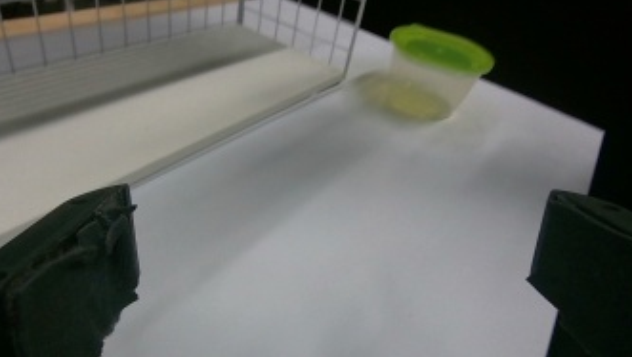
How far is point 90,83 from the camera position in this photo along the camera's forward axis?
325 mm

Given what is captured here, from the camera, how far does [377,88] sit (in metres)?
0.46

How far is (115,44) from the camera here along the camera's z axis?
0.40 m

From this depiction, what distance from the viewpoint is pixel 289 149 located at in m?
0.34

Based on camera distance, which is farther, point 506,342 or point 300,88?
point 300,88

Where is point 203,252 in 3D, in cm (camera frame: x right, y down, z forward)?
(-6.5, 4.3, 23.5)

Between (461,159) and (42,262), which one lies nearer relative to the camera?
(42,262)

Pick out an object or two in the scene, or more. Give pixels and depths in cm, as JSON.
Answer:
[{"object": "green lid", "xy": [443, 48], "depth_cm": 43.0}]

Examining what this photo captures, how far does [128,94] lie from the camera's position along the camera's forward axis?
0.32 m

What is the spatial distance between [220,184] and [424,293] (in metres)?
0.15

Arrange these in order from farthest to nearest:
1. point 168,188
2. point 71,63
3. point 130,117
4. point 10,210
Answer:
point 71,63, point 130,117, point 168,188, point 10,210

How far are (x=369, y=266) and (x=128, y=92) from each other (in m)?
0.23

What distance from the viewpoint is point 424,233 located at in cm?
28.8

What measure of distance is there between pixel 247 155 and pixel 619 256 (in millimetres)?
270

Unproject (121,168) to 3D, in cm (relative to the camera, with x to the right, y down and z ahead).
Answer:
(-12.3, -0.6, 25.7)

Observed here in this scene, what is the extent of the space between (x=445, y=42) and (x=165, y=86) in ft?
0.93

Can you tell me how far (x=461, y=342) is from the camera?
0.733 feet

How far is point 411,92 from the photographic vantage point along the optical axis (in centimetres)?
41.7
